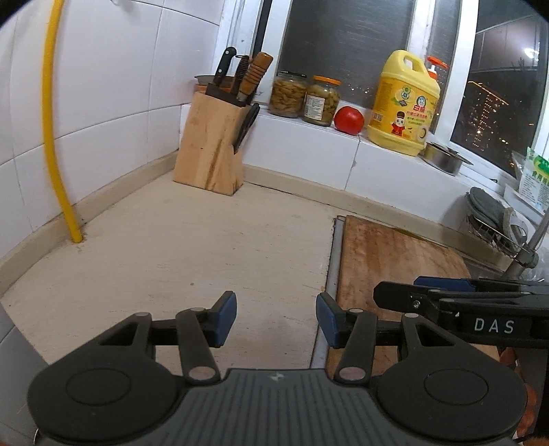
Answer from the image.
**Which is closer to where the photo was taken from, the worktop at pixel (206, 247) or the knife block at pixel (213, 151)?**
the worktop

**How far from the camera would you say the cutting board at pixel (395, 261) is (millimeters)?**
406 mm

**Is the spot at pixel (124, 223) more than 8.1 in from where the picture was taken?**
yes

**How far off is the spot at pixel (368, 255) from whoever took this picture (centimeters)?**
40.9 cm

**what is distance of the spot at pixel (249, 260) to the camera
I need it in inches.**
15.0 in

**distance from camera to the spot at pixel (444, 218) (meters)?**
0.517 m

